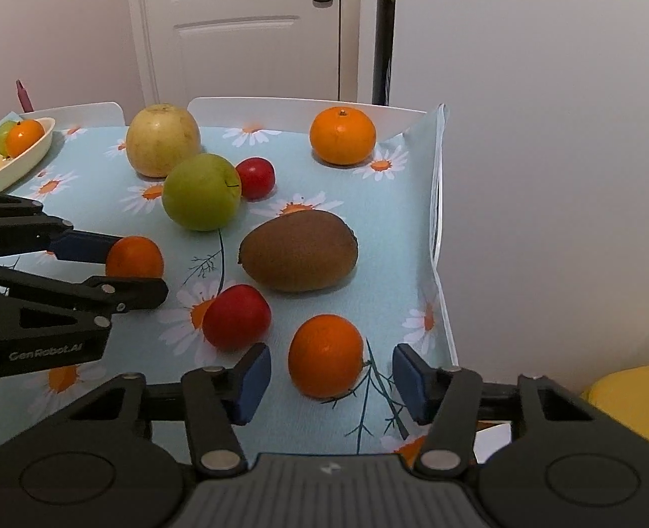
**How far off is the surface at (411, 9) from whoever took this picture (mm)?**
Roughly 319 mm.

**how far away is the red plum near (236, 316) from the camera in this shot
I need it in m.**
It's roughly 0.178 m from the lens.

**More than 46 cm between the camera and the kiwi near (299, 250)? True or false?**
false

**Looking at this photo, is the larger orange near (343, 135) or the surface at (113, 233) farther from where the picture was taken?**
My answer is the larger orange near (343, 135).

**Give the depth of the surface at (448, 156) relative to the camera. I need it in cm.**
42.8 cm from the camera.

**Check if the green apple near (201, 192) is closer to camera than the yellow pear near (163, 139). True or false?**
true

